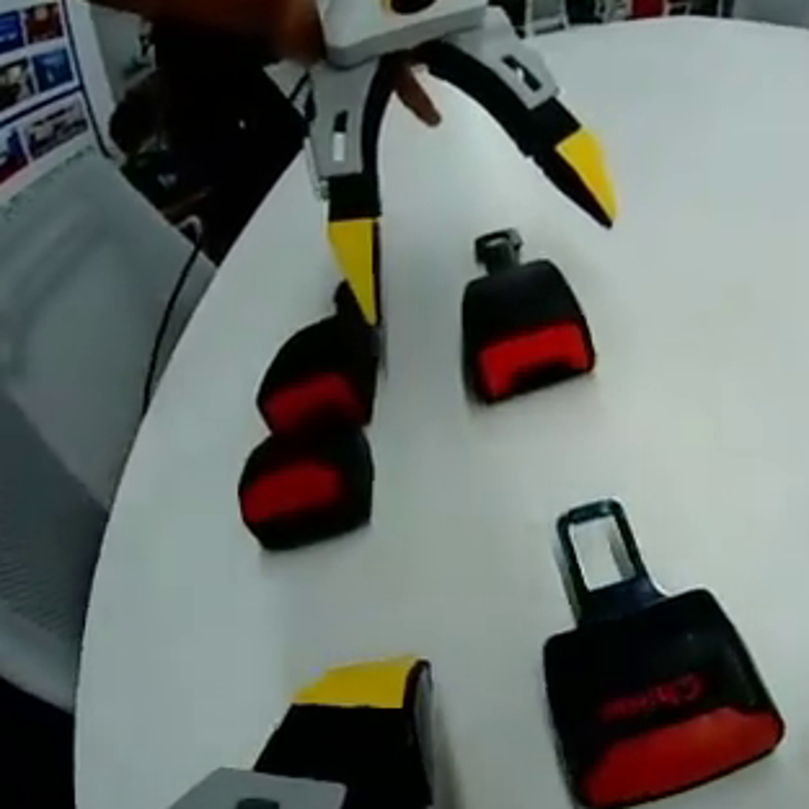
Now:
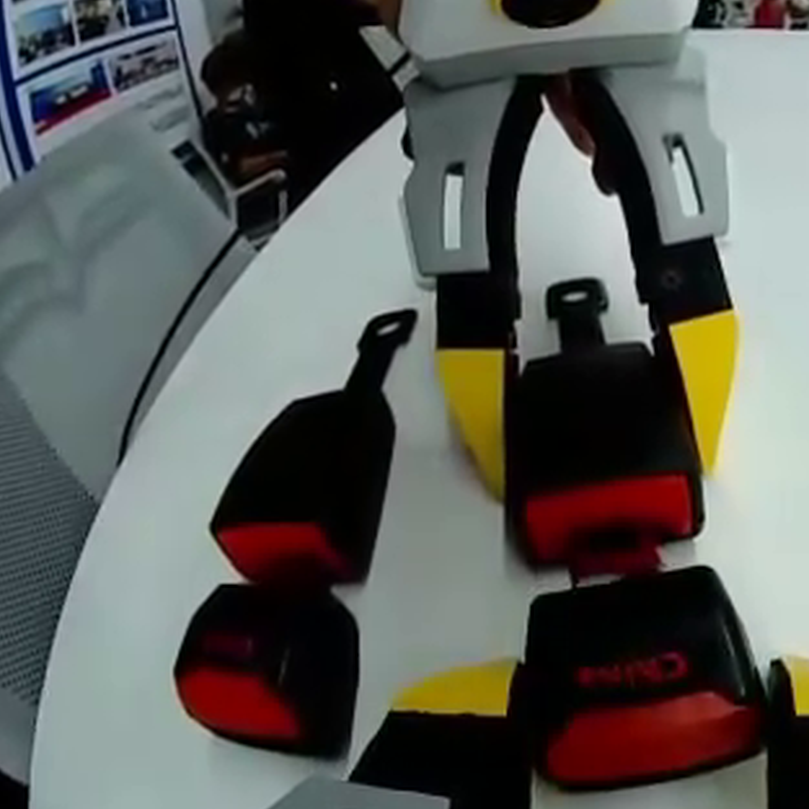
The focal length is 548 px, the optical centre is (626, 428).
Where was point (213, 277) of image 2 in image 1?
[186, 284]
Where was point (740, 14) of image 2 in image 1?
[619, 5]
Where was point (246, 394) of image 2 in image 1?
[240, 350]
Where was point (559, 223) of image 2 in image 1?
[466, 198]
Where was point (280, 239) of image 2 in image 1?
[232, 251]
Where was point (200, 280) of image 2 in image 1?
[171, 290]
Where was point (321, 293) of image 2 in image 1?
[285, 276]
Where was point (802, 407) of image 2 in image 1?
[648, 273]
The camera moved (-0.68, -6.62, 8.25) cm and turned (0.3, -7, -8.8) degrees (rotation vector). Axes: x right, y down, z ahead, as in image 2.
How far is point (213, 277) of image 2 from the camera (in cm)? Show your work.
Match in image 1: (186, 284)
Lens distortion: too large to triangulate
Depth ≈ 34.1 cm
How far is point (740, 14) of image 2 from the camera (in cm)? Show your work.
Match in image 1: (619, 5)
Lens distortion: too large to triangulate
Depth ≈ 387.1 cm
